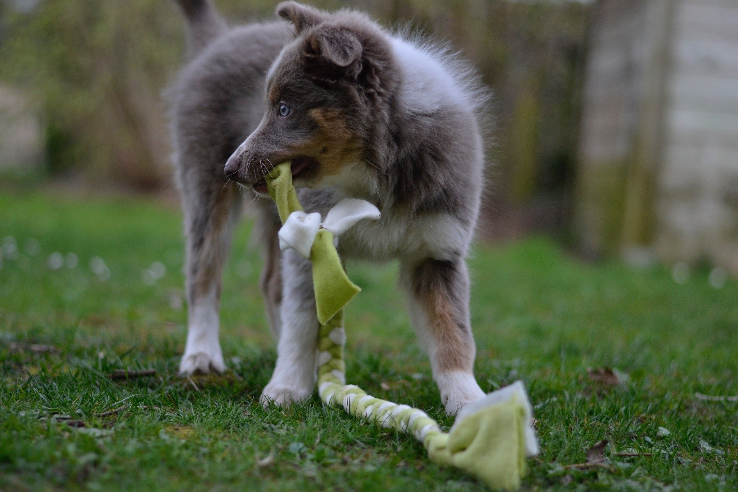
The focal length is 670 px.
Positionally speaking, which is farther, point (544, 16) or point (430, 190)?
point (544, 16)

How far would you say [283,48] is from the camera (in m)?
3.25

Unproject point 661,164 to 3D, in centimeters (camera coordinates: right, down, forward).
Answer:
(353, -98, 805)

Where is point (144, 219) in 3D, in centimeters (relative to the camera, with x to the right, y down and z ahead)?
(-363, -43, 1077)

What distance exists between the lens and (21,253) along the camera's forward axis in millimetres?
6805

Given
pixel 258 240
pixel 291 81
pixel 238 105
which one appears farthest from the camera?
pixel 258 240

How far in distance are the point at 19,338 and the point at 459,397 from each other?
2461 millimetres

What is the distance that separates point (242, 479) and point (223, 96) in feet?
7.84

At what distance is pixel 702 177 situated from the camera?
8.08 metres

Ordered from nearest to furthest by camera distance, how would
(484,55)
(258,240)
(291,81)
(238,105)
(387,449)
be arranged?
(387,449)
(291,81)
(238,105)
(258,240)
(484,55)

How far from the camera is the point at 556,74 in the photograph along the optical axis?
11.0 metres

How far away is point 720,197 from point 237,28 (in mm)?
6468

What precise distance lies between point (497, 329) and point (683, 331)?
1414 mm

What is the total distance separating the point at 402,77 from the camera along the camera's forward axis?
2945 mm

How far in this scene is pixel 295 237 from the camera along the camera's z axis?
2.62 m

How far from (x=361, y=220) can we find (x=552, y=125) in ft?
30.7

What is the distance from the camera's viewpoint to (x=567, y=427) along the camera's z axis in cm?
283

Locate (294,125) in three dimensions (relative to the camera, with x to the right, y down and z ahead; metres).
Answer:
(-0.32, -0.52, 2.88)

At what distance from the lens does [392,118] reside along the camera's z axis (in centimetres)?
288

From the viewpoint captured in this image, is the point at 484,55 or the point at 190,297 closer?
the point at 190,297

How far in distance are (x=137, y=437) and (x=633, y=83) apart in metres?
7.56

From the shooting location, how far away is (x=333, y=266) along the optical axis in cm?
257
